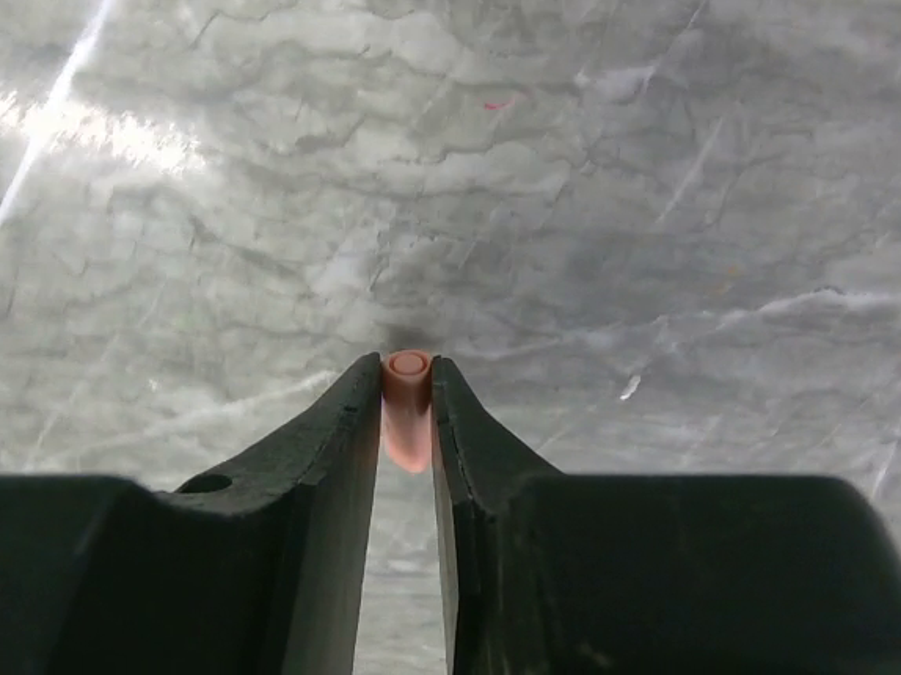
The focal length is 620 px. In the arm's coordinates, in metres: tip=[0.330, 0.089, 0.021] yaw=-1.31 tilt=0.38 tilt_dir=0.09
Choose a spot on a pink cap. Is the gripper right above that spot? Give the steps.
Pink cap: at (405, 419)
Spot straight below the gripper: (404, 371)
Gap right in the image ≈ 0.000 m
Gap up in the image ≈ -0.012 m
Image right, in the arm's axes = (cos(yaw), sin(yaw)) = (cos(-1.31), sin(-1.31)) = (0.258, -0.966)
Image up, in the arm's axes = (-sin(yaw), cos(yaw)) = (0.966, 0.258)
Move = gap right × image right + gap up × image up = 0.000 × (0.258, -0.966) + (-0.012) × (0.966, 0.258) = (-0.012, -0.003) m
New position = tip + move = (0.330, 0.089) + (-0.012, -0.003) = (0.318, 0.086) m
Distance to move = √((-0.012)² + (-0.003)²) = 0.012 m
Lined up (within 0.02 m)? 0.012 < 0.02, so yes
